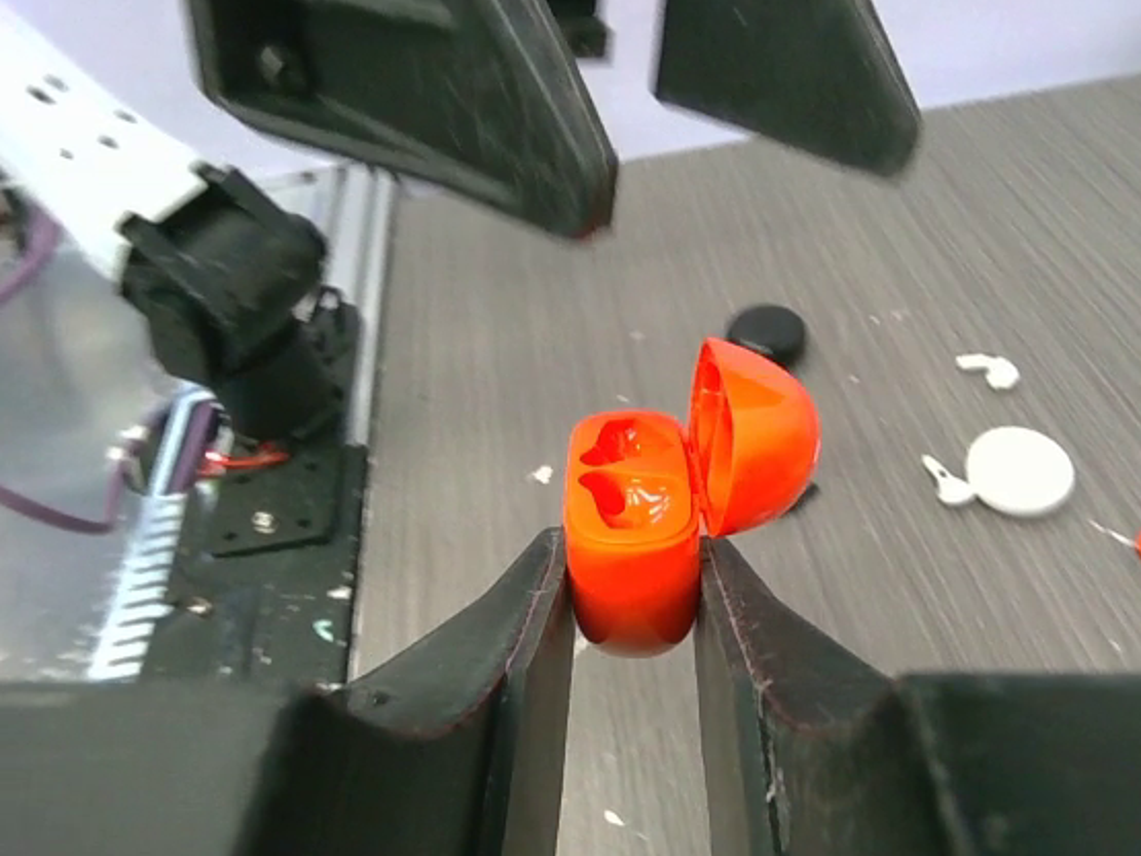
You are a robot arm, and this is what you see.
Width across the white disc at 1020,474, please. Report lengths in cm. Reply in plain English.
Side to side, the width of the white disc at 1020,474 is about 5.1 cm.

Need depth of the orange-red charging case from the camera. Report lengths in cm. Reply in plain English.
Relative to the camera, the orange-red charging case sits at a depth of 12.8 cm.

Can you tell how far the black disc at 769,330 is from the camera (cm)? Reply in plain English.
Looking through the camera, the black disc at 769,330 is about 48.0 cm away.

